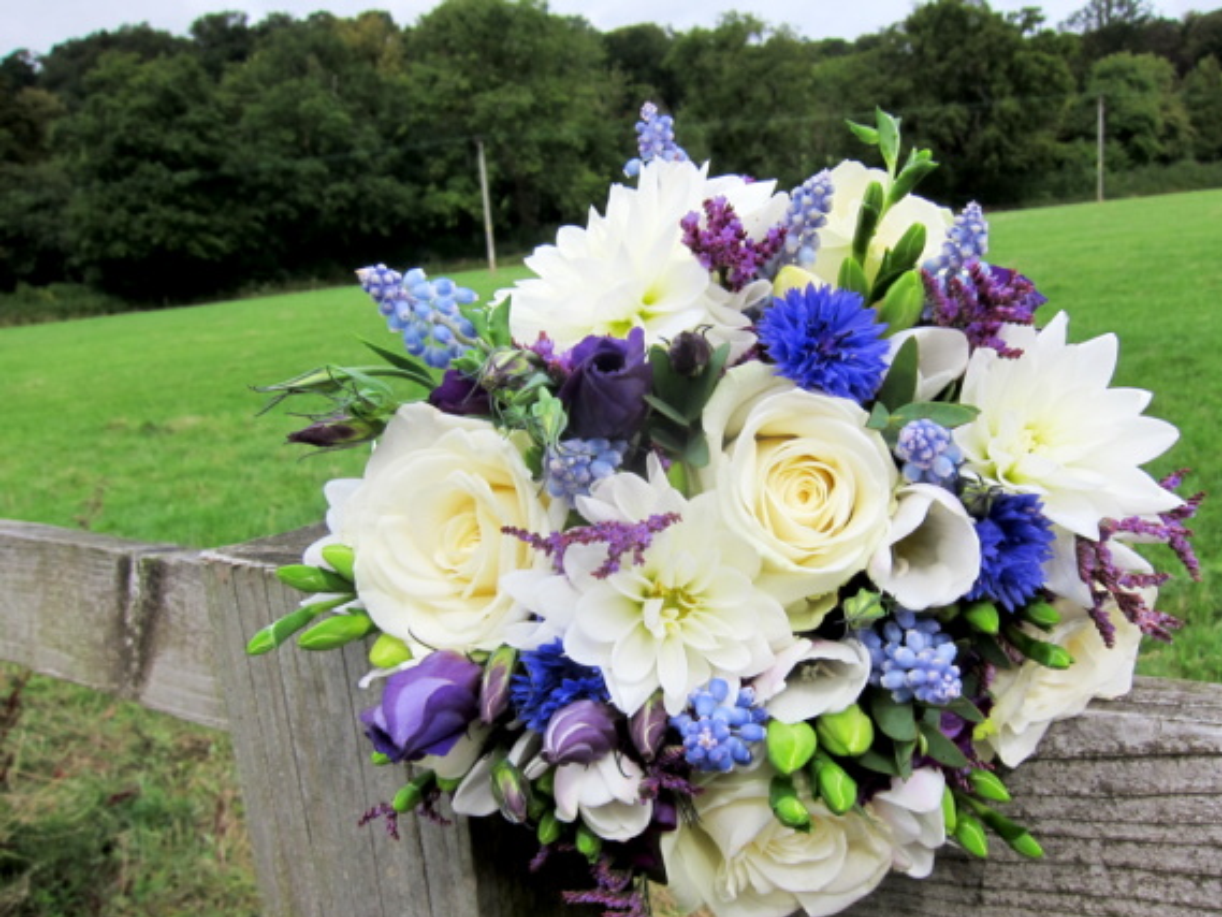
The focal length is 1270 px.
The blue cornflower at (825, 342) from the surface at (379, 580), distance?
Answer:
14.0 cm
Q: distance between the white dahlia at (643, 265) and the cream rose at (797, 484)?
Answer:
8.1 cm
Depth estimate for the cream rose at (797, 484), please.
Answer:
33.6 cm
The purple astilbe at (600, 533) is how far from the bridal bouquet at (733, 537)?
Answer:
3.9 cm
Measure the straight-line distance from the surface at (735, 263) to the surface at (454, 696).
Answer:
14.3 cm
